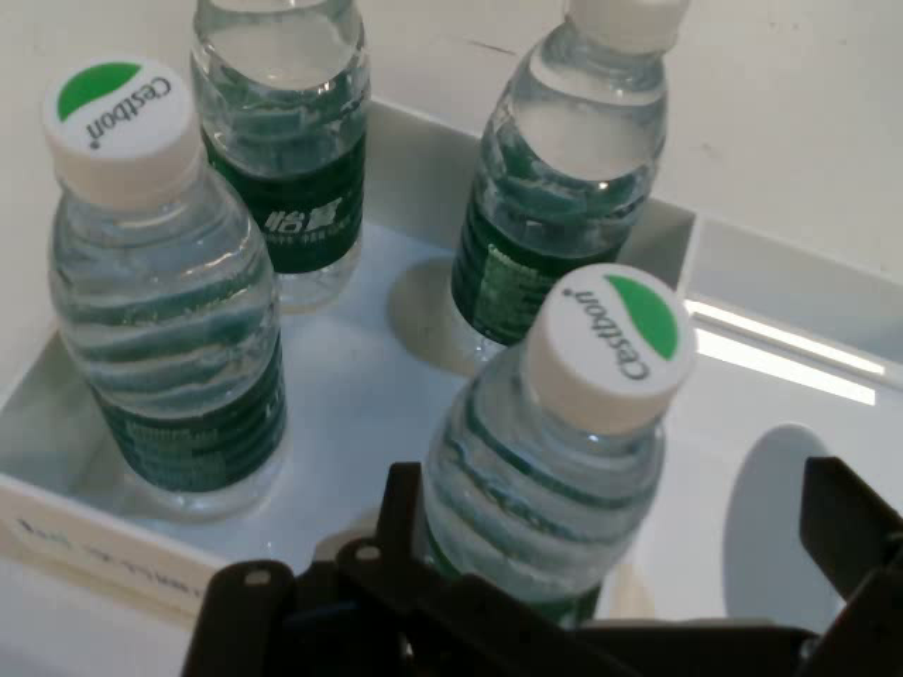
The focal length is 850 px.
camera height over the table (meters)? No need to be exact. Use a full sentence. The lens's height over the table is 0.33 meters.
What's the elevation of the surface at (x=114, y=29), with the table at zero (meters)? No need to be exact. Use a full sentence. Measured up from the table, the surface at (x=114, y=29) is at 0.00 meters.
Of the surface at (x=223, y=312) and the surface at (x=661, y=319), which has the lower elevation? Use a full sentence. Of the surface at (x=223, y=312) and the surface at (x=661, y=319), the surface at (x=223, y=312) is lower.
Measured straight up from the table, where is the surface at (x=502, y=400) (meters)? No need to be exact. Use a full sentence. Relative to the table, the height of the surface at (x=502, y=400) is 0.16 meters.
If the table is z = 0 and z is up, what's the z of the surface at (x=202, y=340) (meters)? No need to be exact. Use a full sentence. The surface at (x=202, y=340) is 0.13 meters above the table.
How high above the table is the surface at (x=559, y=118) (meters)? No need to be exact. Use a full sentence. The surface at (x=559, y=118) is 0.15 meters above the table.
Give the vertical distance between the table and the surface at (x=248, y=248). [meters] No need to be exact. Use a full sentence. Measured up from the table, the surface at (x=248, y=248) is at 0.14 meters.
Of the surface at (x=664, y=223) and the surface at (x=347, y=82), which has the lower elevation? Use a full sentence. The one that's lower is the surface at (x=664, y=223).
